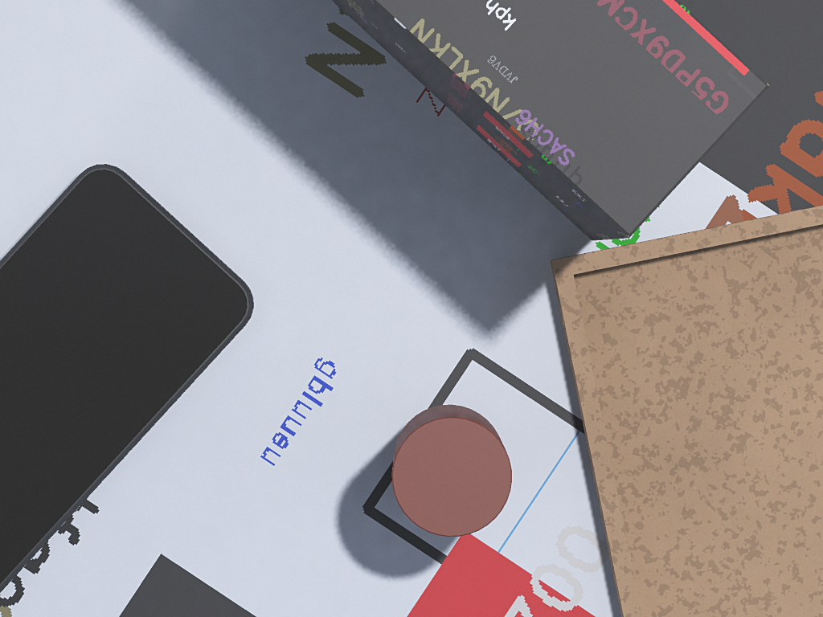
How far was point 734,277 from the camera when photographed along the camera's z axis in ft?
3.861

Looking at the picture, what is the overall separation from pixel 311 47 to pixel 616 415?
16.6 cm

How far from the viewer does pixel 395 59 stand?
3.868 ft

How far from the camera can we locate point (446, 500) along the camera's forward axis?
3.582 feet

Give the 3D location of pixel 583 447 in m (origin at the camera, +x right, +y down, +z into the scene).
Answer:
(0.060, 0.048, 1.181)

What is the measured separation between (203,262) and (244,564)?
10.6 cm

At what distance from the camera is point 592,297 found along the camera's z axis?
1.177 metres

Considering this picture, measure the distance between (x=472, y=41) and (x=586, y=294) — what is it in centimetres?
21.9

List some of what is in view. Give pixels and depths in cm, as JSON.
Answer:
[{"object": "cylinder", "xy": [451, 471], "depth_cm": 109.2}]

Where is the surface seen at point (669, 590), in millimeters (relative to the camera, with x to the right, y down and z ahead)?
(89, 98, 1179)

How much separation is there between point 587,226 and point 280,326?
0.128m

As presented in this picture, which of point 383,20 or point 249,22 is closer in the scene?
point 383,20

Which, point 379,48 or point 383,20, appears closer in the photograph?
point 383,20

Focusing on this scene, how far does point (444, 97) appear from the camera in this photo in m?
1.136

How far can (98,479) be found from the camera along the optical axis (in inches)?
46.19

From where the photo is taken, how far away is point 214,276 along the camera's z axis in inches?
46.13

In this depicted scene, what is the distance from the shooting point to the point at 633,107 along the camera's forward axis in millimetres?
975
